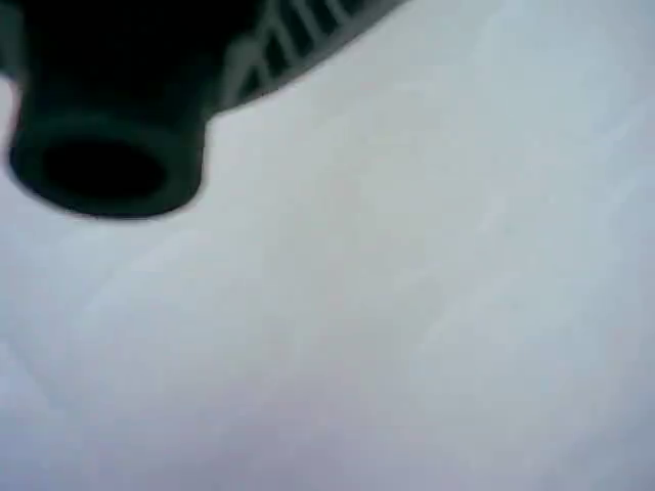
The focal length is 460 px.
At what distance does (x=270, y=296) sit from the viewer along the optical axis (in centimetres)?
30.8

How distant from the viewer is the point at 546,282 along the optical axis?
1.021ft

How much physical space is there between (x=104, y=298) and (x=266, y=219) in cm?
11.7

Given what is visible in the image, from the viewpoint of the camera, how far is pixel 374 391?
11.85 inches

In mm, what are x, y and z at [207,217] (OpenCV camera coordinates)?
(-77, -14, 314)

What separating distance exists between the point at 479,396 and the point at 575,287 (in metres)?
0.097

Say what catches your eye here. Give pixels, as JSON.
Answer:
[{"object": "sleeve", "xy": [103, 153]}]

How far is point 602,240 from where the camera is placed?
1.033 ft

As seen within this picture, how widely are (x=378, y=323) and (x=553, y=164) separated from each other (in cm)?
16.3

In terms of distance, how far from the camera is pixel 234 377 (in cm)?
30.1

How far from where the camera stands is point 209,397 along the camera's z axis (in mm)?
299

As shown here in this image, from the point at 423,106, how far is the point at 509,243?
0.364ft

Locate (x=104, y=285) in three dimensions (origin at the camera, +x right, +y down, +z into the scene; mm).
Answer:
(-143, 31, 307)

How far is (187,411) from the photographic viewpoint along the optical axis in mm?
298

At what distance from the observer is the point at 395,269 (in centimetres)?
31.1
